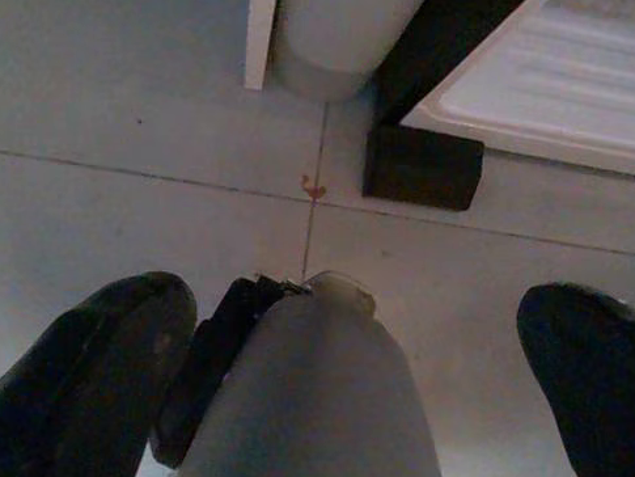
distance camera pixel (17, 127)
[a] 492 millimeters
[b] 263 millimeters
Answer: [a] 492 millimeters
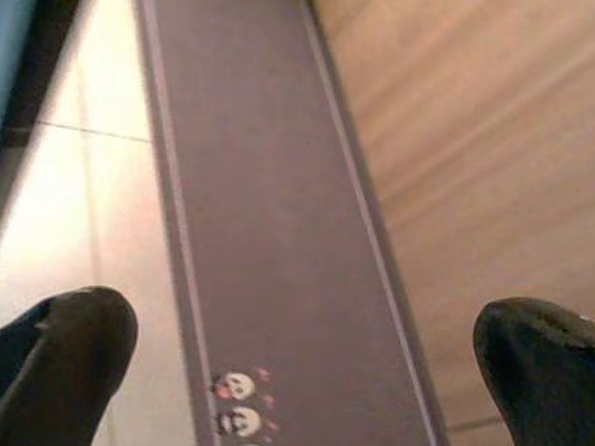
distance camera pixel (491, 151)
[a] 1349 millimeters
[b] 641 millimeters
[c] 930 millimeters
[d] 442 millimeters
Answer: [c] 930 millimeters
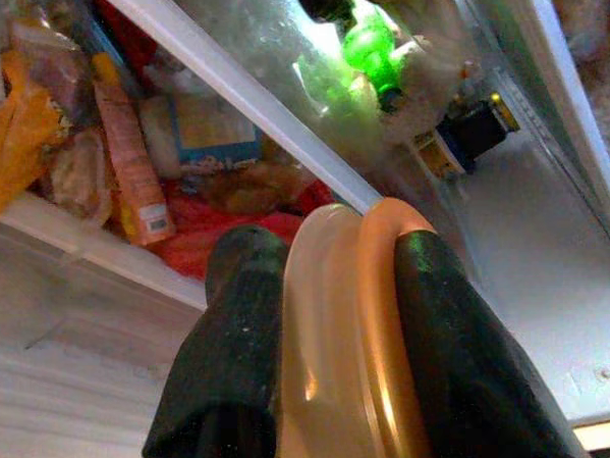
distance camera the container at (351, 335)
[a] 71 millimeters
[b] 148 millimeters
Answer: [a] 71 millimeters
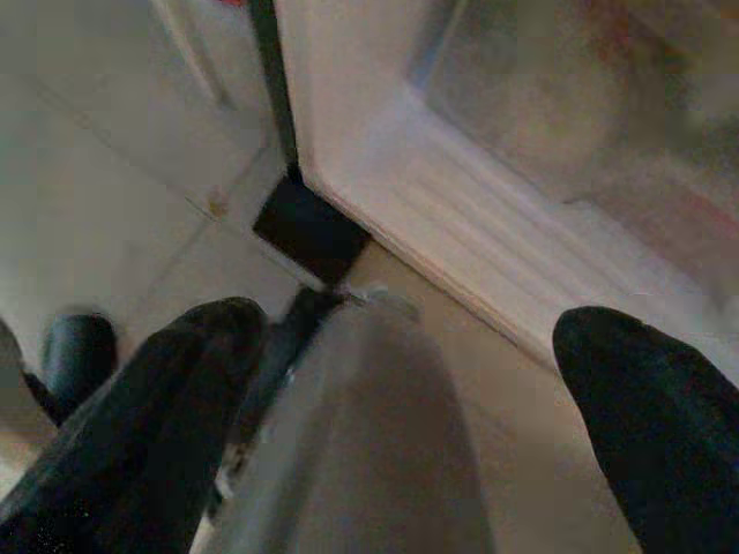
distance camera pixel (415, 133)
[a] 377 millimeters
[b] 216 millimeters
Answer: [a] 377 millimeters
